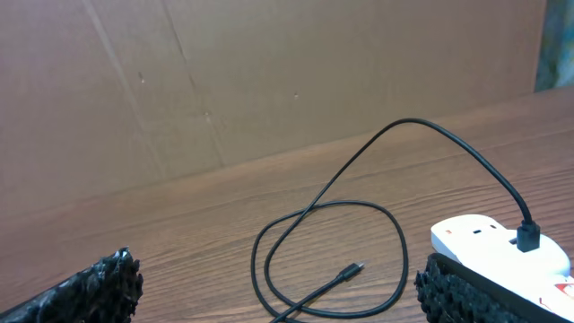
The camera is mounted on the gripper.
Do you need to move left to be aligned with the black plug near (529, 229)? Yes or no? No.
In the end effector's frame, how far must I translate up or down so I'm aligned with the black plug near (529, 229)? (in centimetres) The gripper should go 6 cm down.
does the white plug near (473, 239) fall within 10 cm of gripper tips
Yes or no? No.
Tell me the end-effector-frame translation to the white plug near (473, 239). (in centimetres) The gripper should go 18 cm right, 11 cm down and 15 cm forward.
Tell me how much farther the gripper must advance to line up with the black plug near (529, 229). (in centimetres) I'd say 10 cm.
